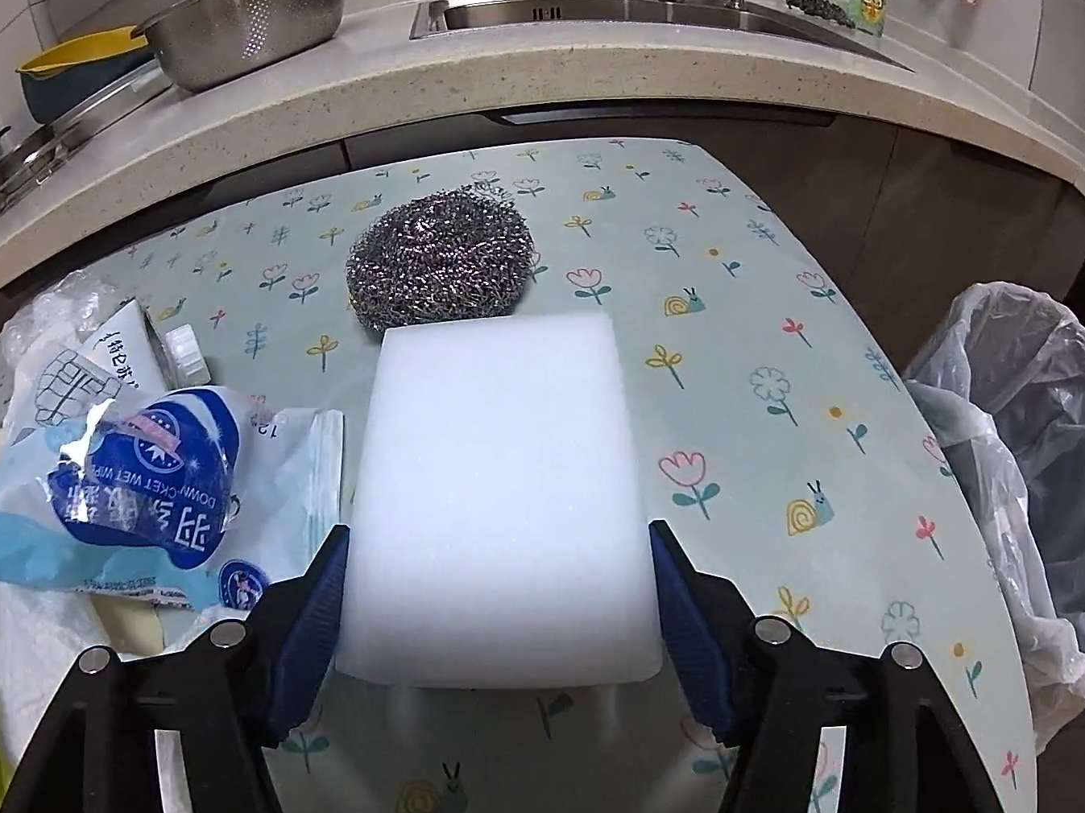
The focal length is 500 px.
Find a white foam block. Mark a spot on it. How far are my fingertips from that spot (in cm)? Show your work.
Where the fingertips would meet: at (505, 546), depth ≈ 12.9 cm
White foam block: at (499, 541), depth ≈ 10.5 cm
Ahead = object depth − fingertip depth = 10.5 − 12.9 = -2.4 cm
Right of the fingertips ≈ -0.1 cm
Down from the fingertips ≈ -0.8 cm
Straight-line distance = √(ahead² + right² + down²) = √((-2.4)² + (-0.1)² + (-0.8)²) = 2.5 cm
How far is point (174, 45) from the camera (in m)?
0.34
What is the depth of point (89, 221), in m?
0.29
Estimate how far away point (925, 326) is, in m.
0.55
